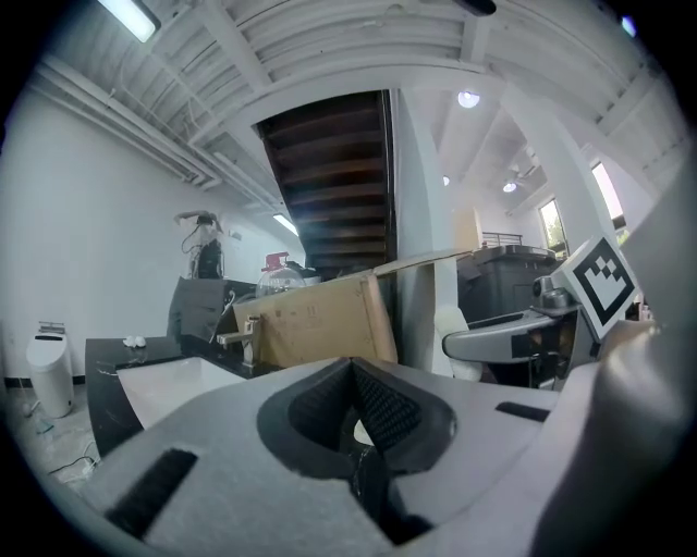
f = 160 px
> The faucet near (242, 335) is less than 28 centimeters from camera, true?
No
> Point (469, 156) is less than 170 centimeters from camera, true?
No
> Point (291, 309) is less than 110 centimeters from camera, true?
Yes
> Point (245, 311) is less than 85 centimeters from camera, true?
Yes
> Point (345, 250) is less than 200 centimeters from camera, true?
No
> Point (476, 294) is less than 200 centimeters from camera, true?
Yes
